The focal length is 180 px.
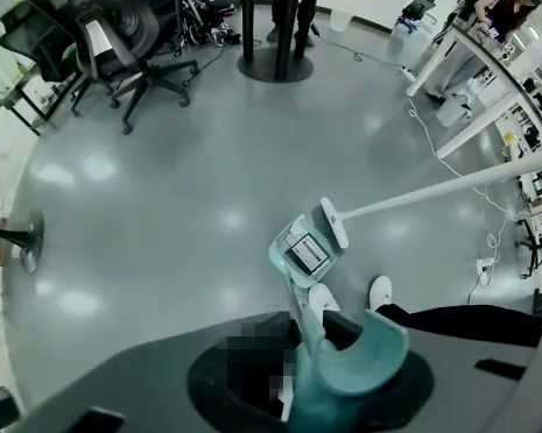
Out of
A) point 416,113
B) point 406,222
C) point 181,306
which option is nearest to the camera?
point 181,306

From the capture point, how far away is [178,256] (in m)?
0.764

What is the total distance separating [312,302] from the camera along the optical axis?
67.2cm

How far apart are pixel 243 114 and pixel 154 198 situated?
0.678 m

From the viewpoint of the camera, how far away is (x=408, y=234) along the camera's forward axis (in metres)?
0.782

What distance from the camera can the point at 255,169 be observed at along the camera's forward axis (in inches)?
35.08

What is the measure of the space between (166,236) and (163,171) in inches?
13.80

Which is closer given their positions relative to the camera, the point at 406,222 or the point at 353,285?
the point at 353,285

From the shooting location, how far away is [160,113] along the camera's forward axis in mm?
1027

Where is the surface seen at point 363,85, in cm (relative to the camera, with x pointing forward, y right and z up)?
(116.9, 71.7, 113.4)

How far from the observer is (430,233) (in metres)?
0.780

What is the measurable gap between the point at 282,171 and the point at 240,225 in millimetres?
340

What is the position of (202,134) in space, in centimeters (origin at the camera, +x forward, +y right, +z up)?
(96.2, -40.0, 46.3)

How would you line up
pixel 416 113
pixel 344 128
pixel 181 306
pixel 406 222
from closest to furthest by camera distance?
1. pixel 181 306
2. pixel 406 222
3. pixel 344 128
4. pixel 416 113

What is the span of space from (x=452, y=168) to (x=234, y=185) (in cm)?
162.3

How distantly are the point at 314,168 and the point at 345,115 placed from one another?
1.700 feet

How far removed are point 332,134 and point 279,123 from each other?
32.6 centimetres

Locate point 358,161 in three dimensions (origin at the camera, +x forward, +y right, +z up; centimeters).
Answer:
(91.5, 49.4, 33.1)

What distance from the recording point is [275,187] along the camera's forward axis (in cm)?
86.0

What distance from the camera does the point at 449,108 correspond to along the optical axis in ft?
3.237

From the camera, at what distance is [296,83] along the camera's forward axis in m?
1.127

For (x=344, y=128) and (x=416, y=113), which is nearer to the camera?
(x=344, y=128)

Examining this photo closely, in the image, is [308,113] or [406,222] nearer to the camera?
[406,222]
